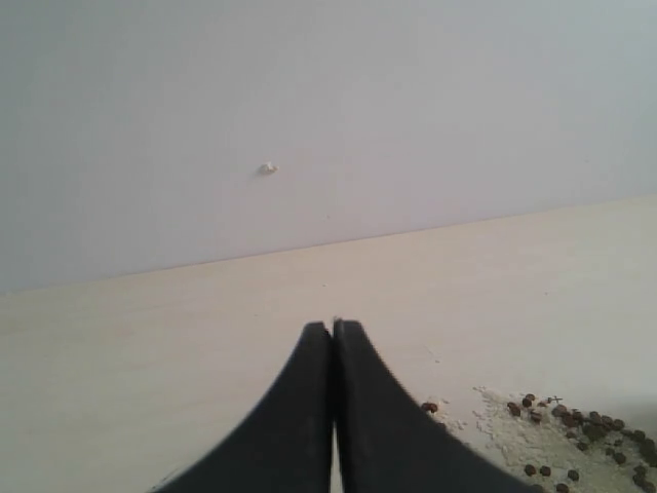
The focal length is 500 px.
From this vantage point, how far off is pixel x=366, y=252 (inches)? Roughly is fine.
29 inches
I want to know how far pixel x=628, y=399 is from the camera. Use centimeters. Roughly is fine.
43 centimeters
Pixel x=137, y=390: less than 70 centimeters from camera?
yes
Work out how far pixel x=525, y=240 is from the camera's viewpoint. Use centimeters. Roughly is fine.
75 centimeters
